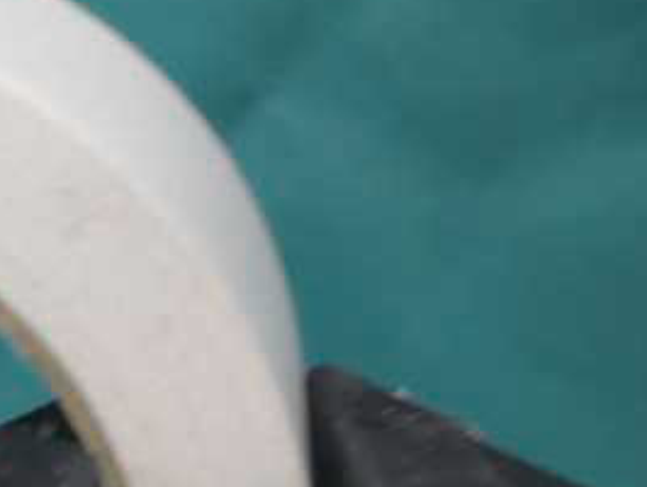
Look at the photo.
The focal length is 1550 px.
Is pixel x=567, y=322 out past 6 in from the camera? (yes/no)
yes
the depth at pixel x=422, y=215?
about 13.7 in
Depth ordering question: pixel x=54, y=485 in front of pixel x=548, y=322 relative to the camera? (yes/no)
yes
Estimate the distance between the camera and pixel x=543, y=161.
about 13.5 in
I want to know how far pixel x=638, y=32 is from the camera.
about 13.4 in
For this image, determine the depth of pixel x=361, y=120.
about 14.0 in
What distance is there between pixel x=548, y=322 and pixel x=638, y=32?
about 2.5 in
